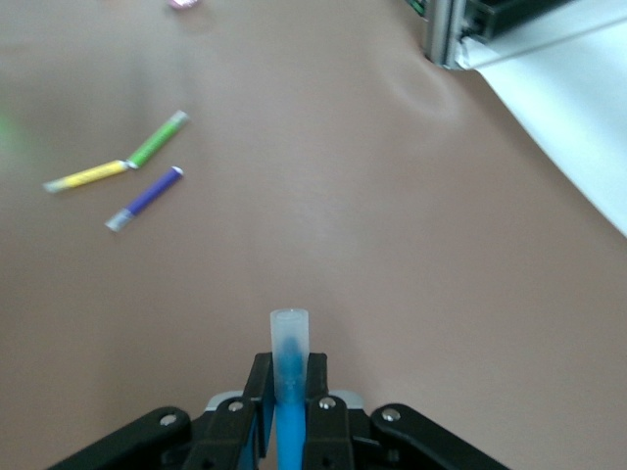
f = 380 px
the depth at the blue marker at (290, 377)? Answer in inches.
From the viewpoint of this photo, the blue marker at (290, 377) is 5.8 in away.
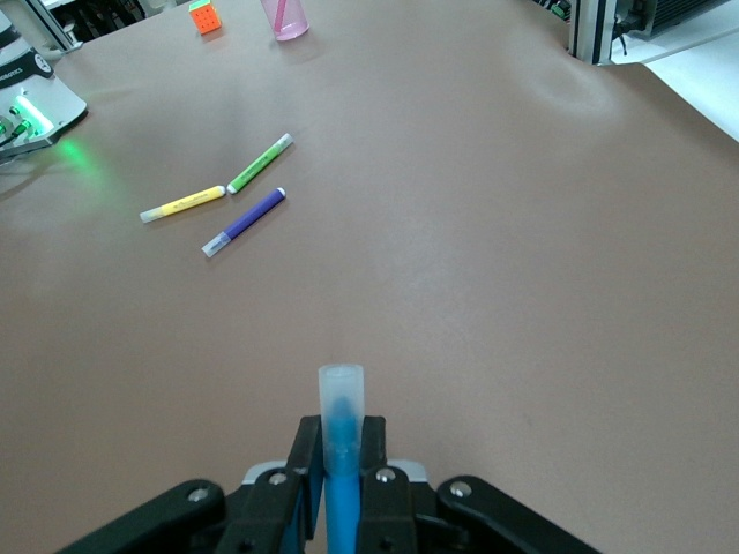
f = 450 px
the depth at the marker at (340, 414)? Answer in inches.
From the viewpoint of this photo, the marker at (340, 414) is 6.0 in away.
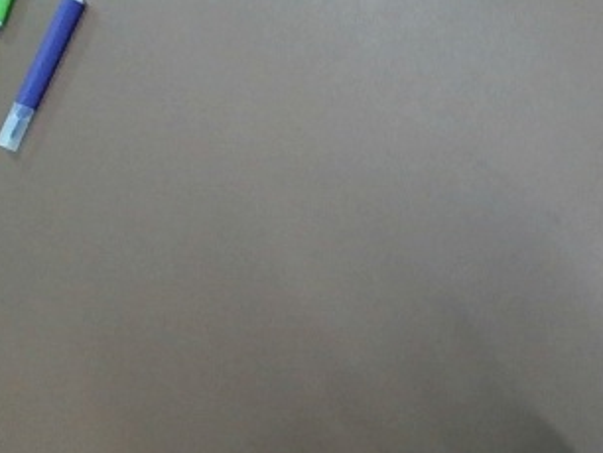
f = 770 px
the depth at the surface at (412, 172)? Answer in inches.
From the viewpoint of this photo, the surface at (412, 172) is 17.3 in away.
